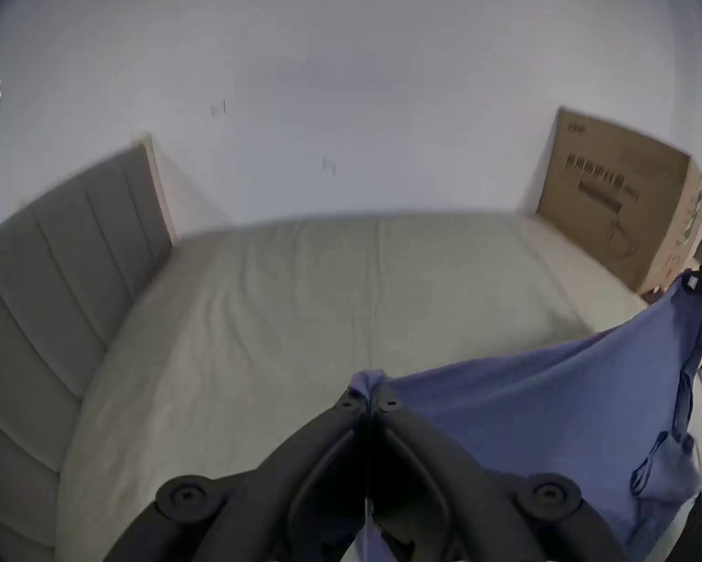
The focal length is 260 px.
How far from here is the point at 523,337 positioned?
43.2cm

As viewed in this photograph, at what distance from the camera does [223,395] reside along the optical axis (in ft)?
1.185

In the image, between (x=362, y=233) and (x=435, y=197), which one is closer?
(x=362, y=233)

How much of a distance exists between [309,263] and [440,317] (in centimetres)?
33.9

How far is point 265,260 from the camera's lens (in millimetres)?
669

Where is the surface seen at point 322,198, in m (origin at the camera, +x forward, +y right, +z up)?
(0.858, -0.098, 0.277)

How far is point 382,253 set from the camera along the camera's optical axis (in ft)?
2.239

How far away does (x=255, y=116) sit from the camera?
2.183 ft

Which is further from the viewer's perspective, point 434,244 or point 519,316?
point 434,244

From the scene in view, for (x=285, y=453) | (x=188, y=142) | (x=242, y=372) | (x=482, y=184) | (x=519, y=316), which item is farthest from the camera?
(x=482, y=184)

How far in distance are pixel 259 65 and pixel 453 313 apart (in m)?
0.845

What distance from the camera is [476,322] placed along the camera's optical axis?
0.472 m

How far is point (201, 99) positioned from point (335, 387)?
86.3cm

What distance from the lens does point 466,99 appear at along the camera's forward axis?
2.265 ft

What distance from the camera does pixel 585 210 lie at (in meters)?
0.705

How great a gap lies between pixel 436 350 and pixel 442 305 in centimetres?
12.2

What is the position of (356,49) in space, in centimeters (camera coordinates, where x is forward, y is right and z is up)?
(57.6, 0.5, 68.0)

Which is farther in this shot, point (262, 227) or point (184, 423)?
point (262, 227)

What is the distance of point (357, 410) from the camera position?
0.289 ft

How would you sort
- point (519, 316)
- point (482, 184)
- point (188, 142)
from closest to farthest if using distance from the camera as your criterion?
1. point (519, 316)
2. point (188, 142)
3. point (482, 184)

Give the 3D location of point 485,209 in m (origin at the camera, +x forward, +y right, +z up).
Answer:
(0.955, 0.543, 0.292)

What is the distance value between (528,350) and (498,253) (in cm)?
36.5

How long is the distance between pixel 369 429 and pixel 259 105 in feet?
2.799
